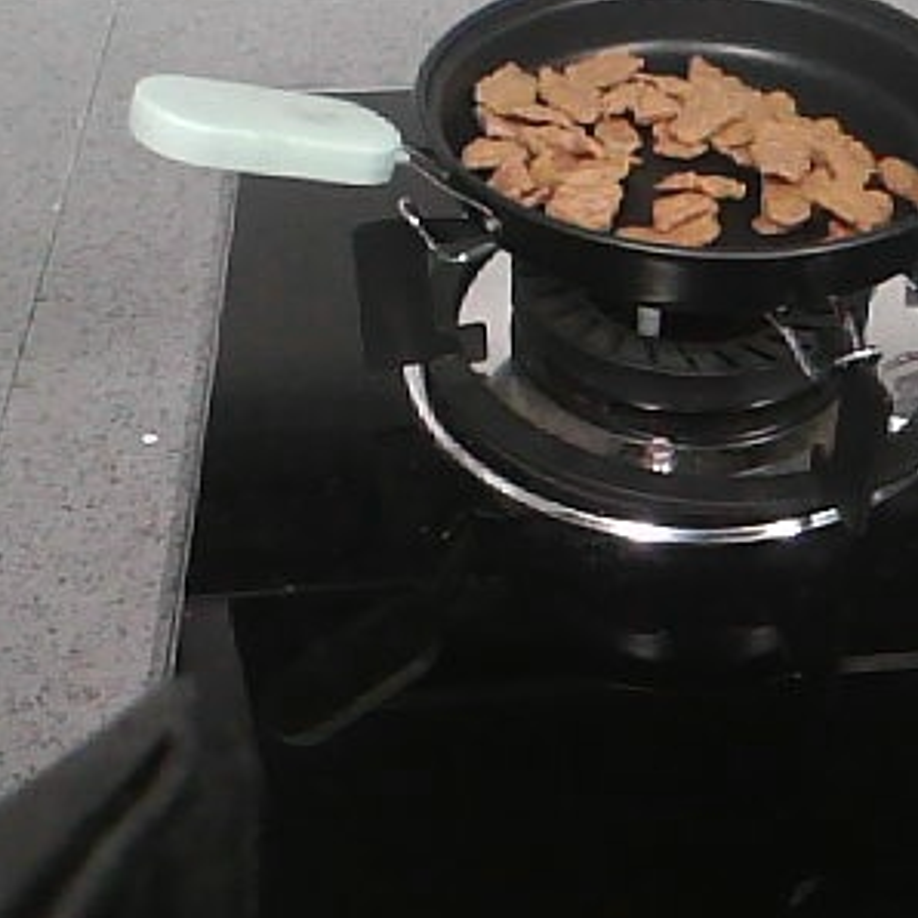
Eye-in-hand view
**depth of the pan seen at (864, 63)
Options: 90.3 cm | 46.4 cm**
46.4 cm

**Measure the pan seen at (864, 63) to the pale-green handle seen at (201, 121), straight line.
Options: 8.5 cm | 13.4 cm | 21.2 cm**
21.2 cm

**The pale-green handle seen at (201, 121) — real length?
Options: 6.3 cm | 3.6 cm**
6.3 cm

